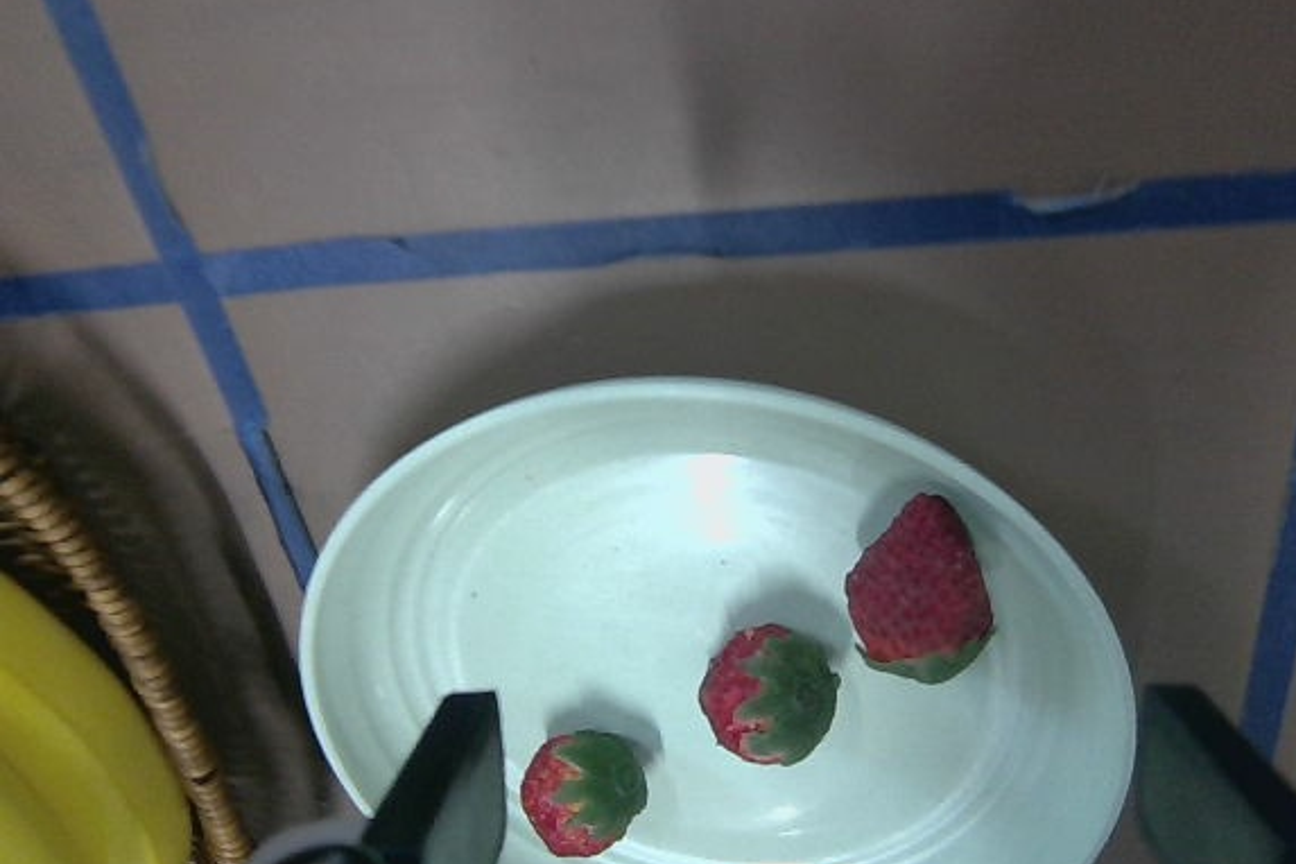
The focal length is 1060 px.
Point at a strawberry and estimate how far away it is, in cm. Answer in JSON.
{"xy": [917, 595], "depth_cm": 20.8}
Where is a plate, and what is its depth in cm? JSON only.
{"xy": [571, 548], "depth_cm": 24.9}
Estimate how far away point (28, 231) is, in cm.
22.7
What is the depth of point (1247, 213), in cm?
19.5
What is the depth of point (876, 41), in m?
0.19
